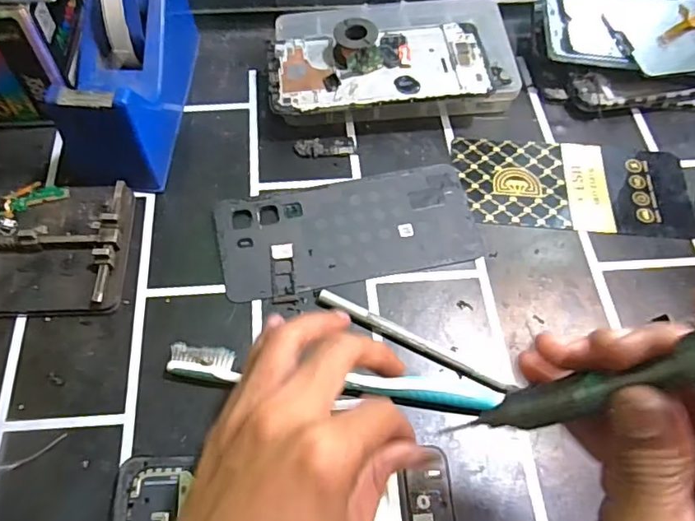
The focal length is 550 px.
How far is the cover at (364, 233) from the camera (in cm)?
35.2
